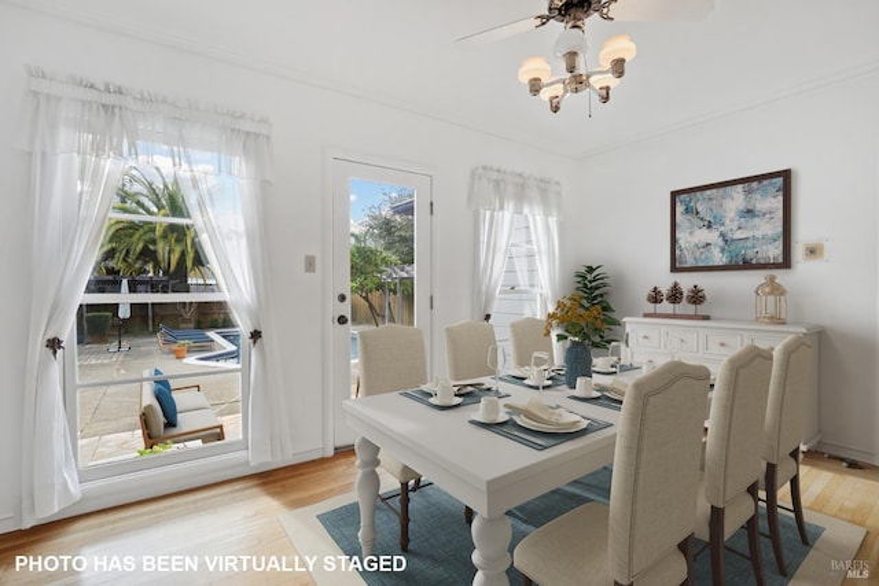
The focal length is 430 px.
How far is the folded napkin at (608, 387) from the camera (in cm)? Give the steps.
Edges: (594, 381), (625, 394)
True size ≈ 15.7 cm
Size in the image = √((625 - 594)² + (394 - 381)²) = 34 px
Depth = focal length · true size / size in the image = 430 · 15.7 / 34 = 198.6 cm
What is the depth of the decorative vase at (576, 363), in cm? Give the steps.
Edges: (573, 339), (573, 388)
True size ≈ 24.7 cm
Size in the image = 388 - 339 = 49 px
Depth = focal length · true size / size in the image = 430 · 24.7 / 49 = 216.8 cm
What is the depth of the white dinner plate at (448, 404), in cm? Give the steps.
Edges: (427, 401), (462, 401)
True size ≈ 15.2 cm
Size in the image = 462 - 427 = 35 px
Depth = focal length · true size / size in the image = 430 · 15.2 / 35 = 186.7 cm
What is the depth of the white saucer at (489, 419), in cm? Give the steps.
Edges: (470, 418), (509, 419)
True size ≈ 14.7 cm
Size in the image = √((509 - 470)² + (419 - 418)²) = 39 px
Depth = focal length · true size / size in the image = 430 · 14.7 / 39 = 162.1 cm
